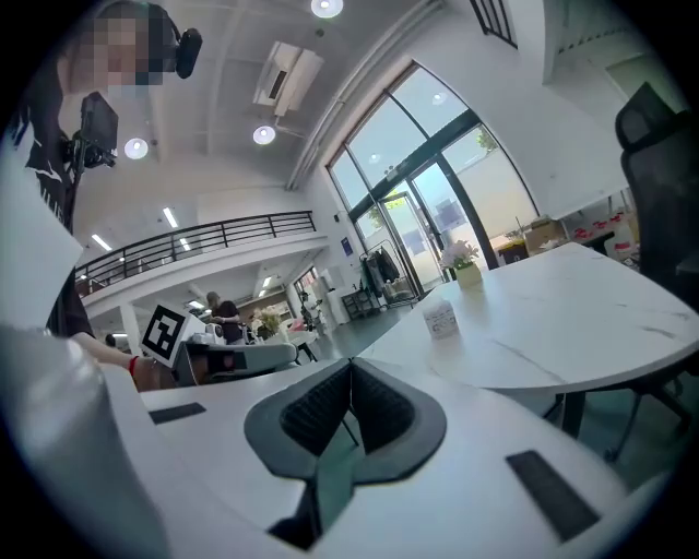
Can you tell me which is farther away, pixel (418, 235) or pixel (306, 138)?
pixel (306, 138)
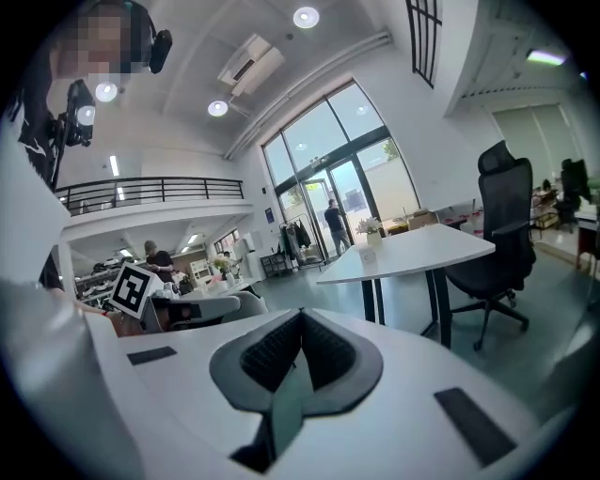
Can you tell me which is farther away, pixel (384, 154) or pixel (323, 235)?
pixel (323, 235)
